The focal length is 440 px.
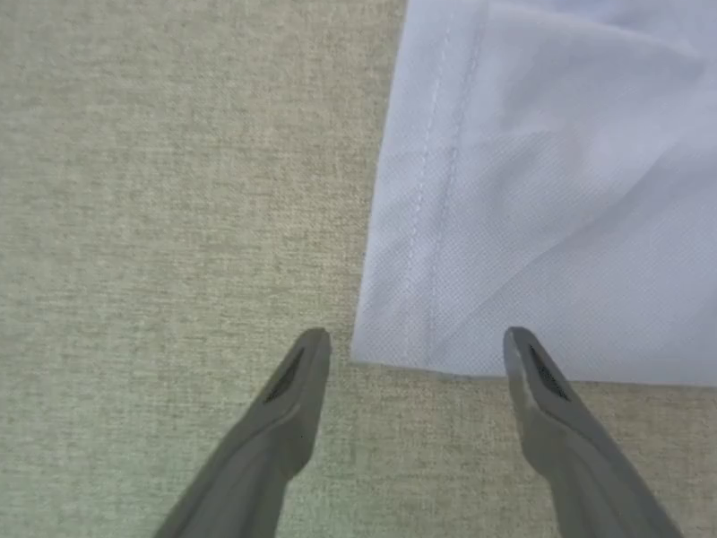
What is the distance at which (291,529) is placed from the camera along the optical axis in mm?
112

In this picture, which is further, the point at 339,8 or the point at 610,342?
the point at 339,8

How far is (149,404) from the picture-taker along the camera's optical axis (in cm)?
12.0

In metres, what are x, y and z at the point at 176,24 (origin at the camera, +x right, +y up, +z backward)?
(-0.054, 0.073, -0.142)

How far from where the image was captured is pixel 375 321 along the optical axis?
11.6cm

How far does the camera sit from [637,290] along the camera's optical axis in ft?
0.36

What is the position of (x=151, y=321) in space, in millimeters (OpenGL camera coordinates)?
(-53, -14, -123)

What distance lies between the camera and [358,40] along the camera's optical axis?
0.444 ft

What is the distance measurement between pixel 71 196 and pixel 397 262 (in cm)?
9.0

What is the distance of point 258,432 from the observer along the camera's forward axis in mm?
76

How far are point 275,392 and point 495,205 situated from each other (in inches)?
2.78

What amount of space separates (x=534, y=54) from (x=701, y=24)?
63 millimetres

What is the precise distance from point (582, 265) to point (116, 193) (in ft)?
0.42

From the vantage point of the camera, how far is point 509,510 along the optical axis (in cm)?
10.8

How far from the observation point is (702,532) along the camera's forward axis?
0.10 meters

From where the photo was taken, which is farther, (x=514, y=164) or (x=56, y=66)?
(x=56, y=66)

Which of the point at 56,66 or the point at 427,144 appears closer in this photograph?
the point at 427,144

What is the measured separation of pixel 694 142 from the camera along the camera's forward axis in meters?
0.11

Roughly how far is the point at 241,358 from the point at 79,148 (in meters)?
0.07

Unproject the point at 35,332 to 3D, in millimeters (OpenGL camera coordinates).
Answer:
(-83, -16, -126)

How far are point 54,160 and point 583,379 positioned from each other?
0.16m
